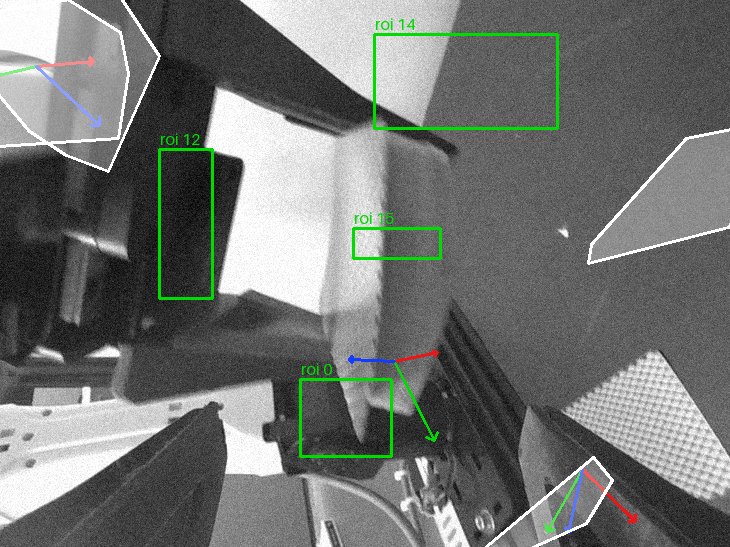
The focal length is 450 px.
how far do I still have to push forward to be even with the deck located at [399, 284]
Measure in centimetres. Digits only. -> 1.3
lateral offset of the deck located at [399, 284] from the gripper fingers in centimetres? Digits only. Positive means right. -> 0.5
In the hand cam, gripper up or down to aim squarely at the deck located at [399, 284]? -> up
